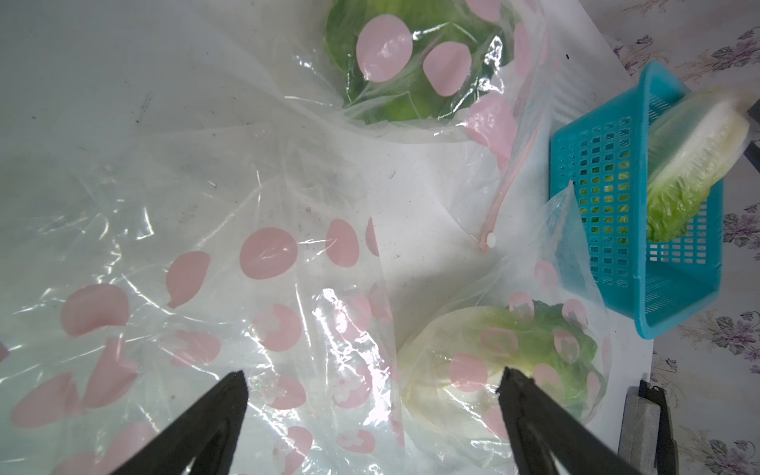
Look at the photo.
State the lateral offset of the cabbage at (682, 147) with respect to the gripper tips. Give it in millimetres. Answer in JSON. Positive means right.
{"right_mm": 351}
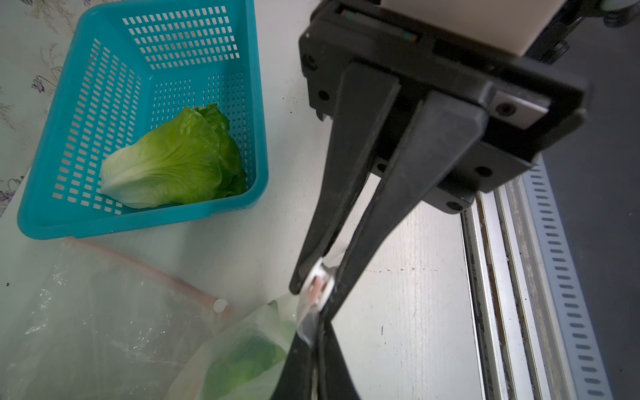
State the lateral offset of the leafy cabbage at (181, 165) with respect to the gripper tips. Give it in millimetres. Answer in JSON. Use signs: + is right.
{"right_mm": -164}
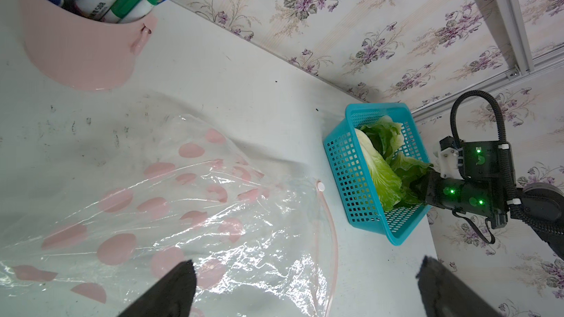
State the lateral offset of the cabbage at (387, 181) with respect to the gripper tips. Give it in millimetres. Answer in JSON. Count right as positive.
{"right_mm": 164}
